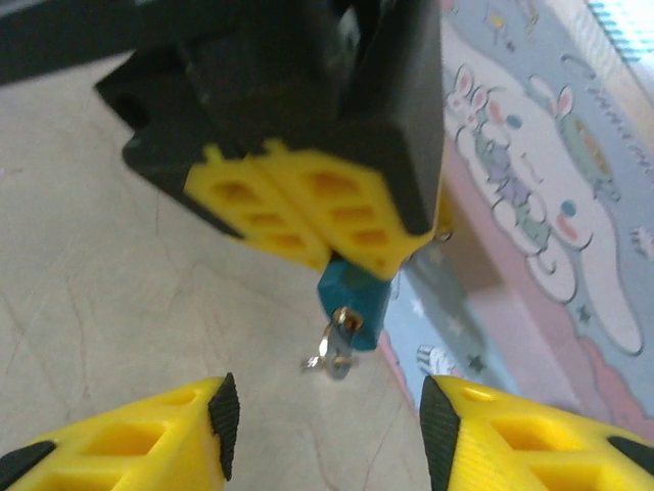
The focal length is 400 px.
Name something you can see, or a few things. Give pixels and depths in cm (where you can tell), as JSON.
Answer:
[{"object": "key", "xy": [337, 350]}, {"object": "worktop", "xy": [92, 307], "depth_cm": 12.8}, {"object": "pale blue tin", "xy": [530, 194]}, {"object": "padlock", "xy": [353, 292], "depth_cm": 10.0}]

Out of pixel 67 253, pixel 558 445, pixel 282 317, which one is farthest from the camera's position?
pixel 282 317

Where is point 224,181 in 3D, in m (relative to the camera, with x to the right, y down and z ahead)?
(-0.018, -0.012, 0.074)

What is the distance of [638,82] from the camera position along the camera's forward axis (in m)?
0.42

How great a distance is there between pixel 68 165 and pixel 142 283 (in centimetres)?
5.0

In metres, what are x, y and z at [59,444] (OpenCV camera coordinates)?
(-0.043, 0.032, 0.065)

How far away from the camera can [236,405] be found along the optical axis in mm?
96

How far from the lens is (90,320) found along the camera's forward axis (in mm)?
126

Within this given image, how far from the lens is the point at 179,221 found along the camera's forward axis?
15.1cm

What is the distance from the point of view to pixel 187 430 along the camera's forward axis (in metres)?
0.07

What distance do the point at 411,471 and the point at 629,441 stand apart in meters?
0.11

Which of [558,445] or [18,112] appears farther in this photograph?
[18,112]

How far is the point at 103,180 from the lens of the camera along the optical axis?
0.14 metres

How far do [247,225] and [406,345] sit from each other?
9.7 cm

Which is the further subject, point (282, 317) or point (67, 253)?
point (282, 317)

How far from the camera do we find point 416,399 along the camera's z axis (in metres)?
0.16

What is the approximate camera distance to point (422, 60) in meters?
0.07

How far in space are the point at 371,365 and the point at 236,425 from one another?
8.0 cm
